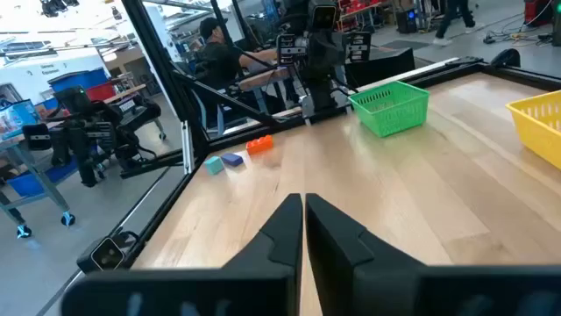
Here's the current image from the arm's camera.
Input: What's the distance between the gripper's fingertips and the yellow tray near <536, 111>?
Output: About 16 inches.
